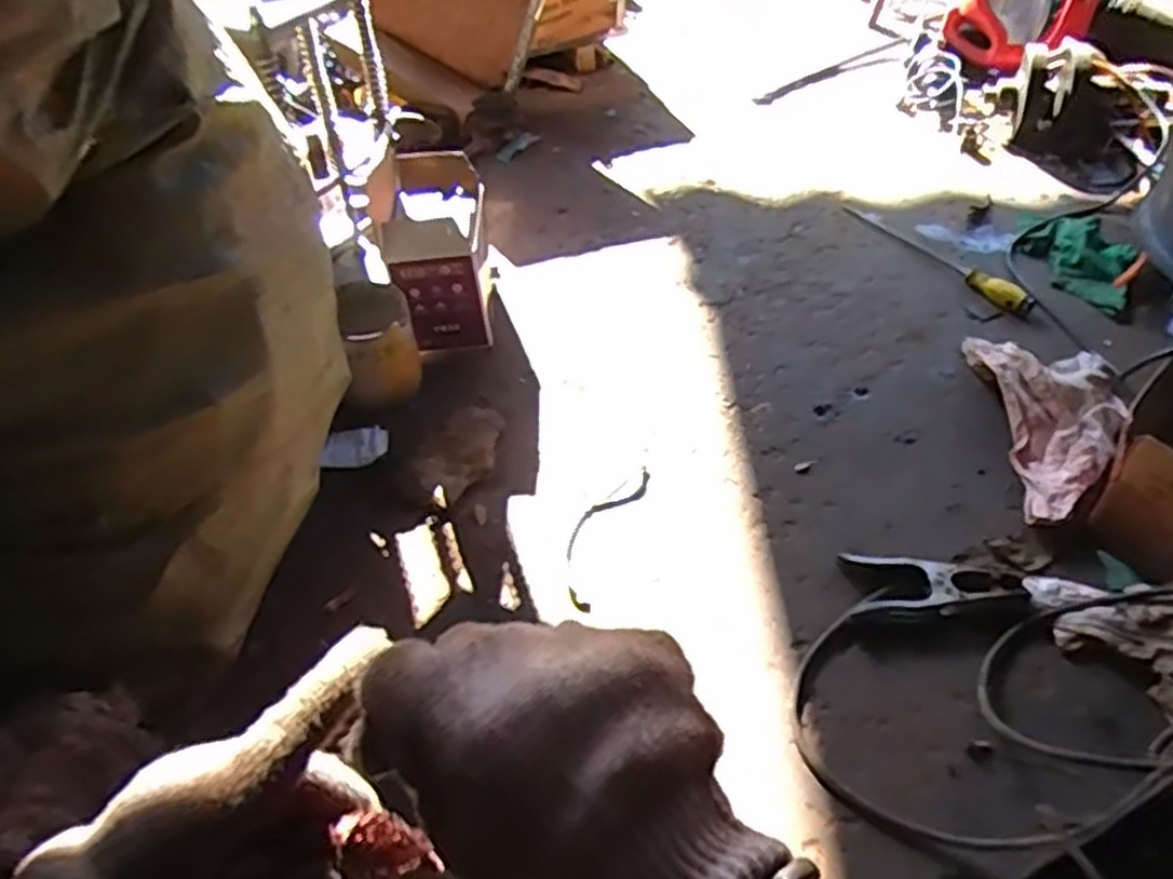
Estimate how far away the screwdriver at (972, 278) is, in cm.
139.5
